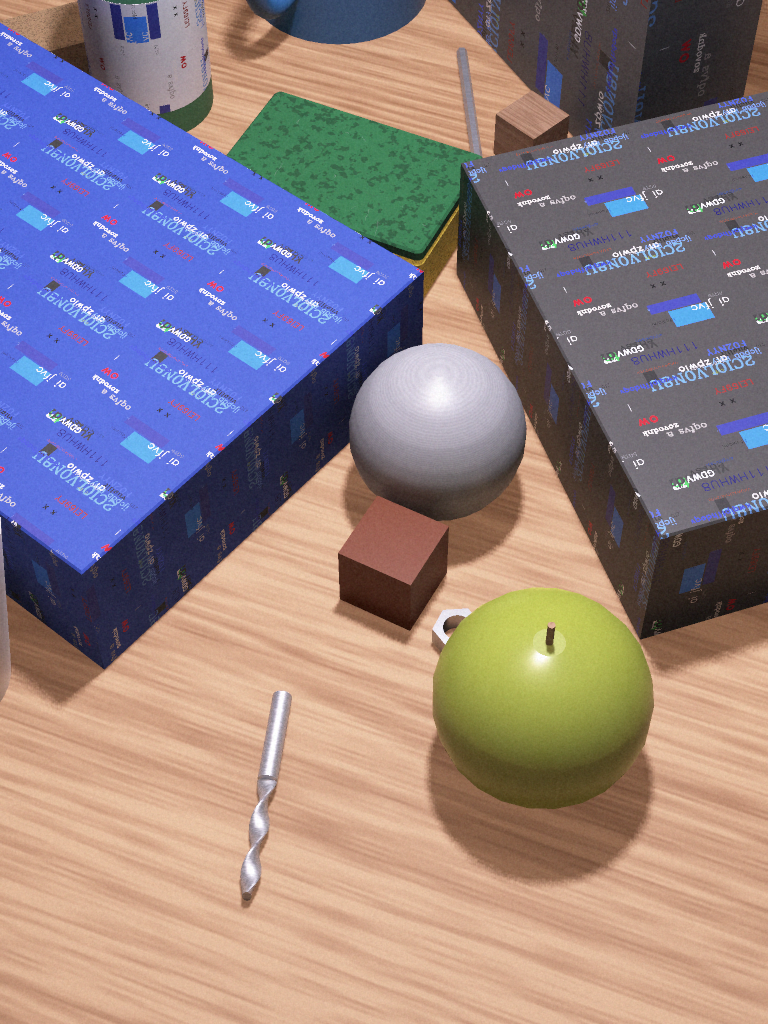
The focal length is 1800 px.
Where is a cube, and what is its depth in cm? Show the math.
Position in the image: (529, 124)
Edges: (495, 127), (563, 111)
Apparent size = √((563 - 495)² + (127 - 111)²) = 70 px
Physical size ≈ 3.1 cm
Distance = focal length × physical size / apparent size = 1800 × 3.1 / 70 = 79.7 cm
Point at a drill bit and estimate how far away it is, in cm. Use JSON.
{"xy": [265, 788], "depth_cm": 61.9}
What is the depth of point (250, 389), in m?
0.653
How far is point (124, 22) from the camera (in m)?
0.772
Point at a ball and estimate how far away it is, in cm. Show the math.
Position in the image: (438, 431)
Edges: (357, 394), (519, 462)
Apparent size = √((519 - 357)² + (462 - 394)²) = 176 px
Physical size ≈ 6.5 cm
Distance = focal length × physical size / apparent size = 1800 × 6.5 / 176 = 66.5 cm
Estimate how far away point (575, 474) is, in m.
0.683
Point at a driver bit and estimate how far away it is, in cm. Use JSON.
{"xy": [469, 101], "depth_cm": 83.4}
